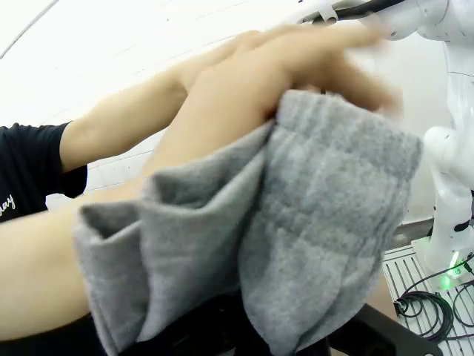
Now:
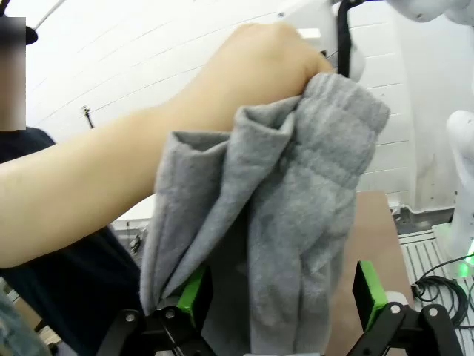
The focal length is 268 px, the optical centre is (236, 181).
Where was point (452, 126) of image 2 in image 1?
[429, 142]
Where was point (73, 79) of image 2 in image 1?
[46, 100]
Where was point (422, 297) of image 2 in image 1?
[405, 313]
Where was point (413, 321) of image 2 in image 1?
on the gripper
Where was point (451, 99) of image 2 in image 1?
[424, 113]
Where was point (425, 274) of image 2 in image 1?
[407, 290]
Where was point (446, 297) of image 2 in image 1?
[430, 310]
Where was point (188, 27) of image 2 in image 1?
[160, 48]
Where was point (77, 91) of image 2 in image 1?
[49, 112]
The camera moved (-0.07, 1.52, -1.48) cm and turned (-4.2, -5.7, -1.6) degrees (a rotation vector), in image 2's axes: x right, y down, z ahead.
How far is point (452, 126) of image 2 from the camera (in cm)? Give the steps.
Same point in image 1: (429, 142)
Lens distortion: too large to triangulate
Depth ≈ 49.4 cm
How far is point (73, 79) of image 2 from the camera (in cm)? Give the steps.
Same point in image 1: (46, 100)
Lens distortion: too large to triangulate
Depth ≈ 186.7 cm
